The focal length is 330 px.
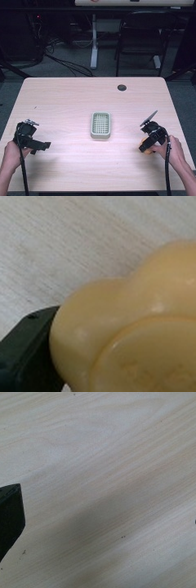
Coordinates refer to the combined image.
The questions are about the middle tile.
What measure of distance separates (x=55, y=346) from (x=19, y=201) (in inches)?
2.31

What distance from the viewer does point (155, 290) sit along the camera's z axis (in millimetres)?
69

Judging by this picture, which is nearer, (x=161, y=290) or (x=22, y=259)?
(x=161, y=290)

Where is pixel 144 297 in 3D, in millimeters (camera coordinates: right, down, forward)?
(10, 1, 70)

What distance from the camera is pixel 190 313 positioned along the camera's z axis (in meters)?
0.07

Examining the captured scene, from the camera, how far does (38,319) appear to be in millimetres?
90

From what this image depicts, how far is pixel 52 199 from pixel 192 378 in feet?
0.25

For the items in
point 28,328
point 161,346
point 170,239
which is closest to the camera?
point 161,346

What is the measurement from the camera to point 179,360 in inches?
2.52

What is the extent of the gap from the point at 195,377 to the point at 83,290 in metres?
0.03

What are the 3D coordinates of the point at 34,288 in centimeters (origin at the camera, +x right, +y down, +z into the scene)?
(-2.1, -0.2, 11.9)

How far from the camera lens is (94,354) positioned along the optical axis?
0.238 ft

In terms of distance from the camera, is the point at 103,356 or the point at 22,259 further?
the point at 22,259

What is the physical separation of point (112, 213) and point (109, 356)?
0.06 metres

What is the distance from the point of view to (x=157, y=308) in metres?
0.07

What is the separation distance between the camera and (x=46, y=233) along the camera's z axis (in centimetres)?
11.6

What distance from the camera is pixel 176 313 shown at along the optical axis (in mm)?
66

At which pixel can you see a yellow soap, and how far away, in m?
(179, 372), 0.064 m
